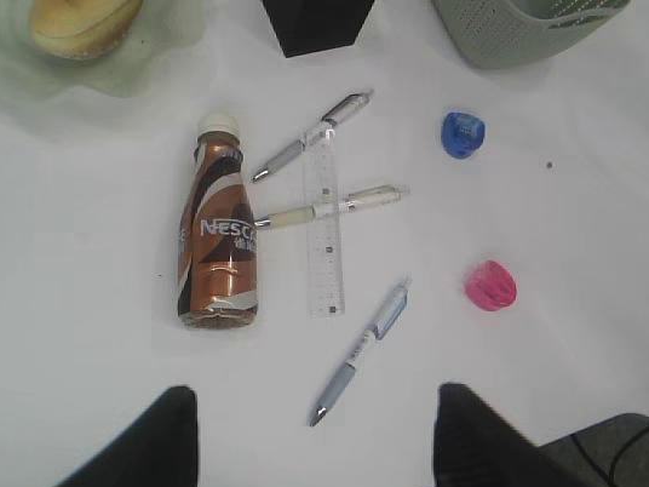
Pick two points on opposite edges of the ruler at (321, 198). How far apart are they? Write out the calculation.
Actual size: about 16.2 cm
Endpoints: (319, 131), (327, 316)
Size in pixels = sqrt((327 - 319)^2 + (316 - 131)^2) = 185 px
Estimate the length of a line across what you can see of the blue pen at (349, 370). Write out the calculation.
Actual size: about 14.8 cm
Endpoints: (311, 426), (411, 281)
Size in pixels = sqrt((411 - 311)^2 + (426 - 281)^2) = 176 px
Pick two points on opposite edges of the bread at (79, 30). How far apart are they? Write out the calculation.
Actual size: about 7.4 cm
Endpoints: (30, 30), (127, 30)
Size in pixels = 127 - 30 = 97 px
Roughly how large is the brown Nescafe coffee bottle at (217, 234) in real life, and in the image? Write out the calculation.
Actual size: about 16.4 cm
Endpoints: (217, 114), (217, 327)
Size in pixels = 327 - 114 = 213 px
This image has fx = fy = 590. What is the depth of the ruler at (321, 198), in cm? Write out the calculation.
Depth = focal length * actual size / size in pixels = 590 * 16.2 / 185 = 51.7 cm
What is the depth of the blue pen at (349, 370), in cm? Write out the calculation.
Depth = focal length * actual size / size in pixels = 590 * 14.8 / 176 = 49.6 cm
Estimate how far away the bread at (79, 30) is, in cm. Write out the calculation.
Depth = focal length * actual size / size in pixels = 590 * 7.4 / 97 = 45.0 cm
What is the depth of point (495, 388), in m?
0.50
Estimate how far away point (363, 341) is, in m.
0.47
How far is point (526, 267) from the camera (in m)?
0.54
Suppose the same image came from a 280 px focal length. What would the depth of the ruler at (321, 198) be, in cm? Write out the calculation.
Depth = focal length * actual size / size in pixels = 280 * 16.2 / 185 = 24.5 cm
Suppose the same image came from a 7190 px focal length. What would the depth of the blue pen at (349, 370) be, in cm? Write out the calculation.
Depth = focal length * actual size / size in pixels = 7190 * 14.8 / 176 = 604.6 cm
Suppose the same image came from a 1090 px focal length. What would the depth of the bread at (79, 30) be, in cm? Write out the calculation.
Depth = focal length * actual size / size in pixels = 1090 * 7.4 / 97 = 83.2 cm
